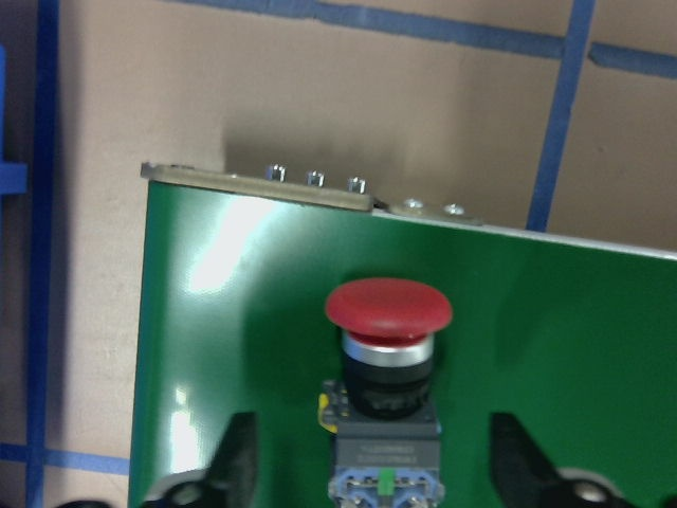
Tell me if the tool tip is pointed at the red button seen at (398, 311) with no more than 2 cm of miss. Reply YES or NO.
NO
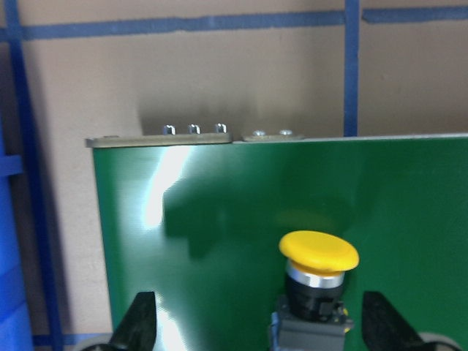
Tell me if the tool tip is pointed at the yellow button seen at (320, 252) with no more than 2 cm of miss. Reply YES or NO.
NO
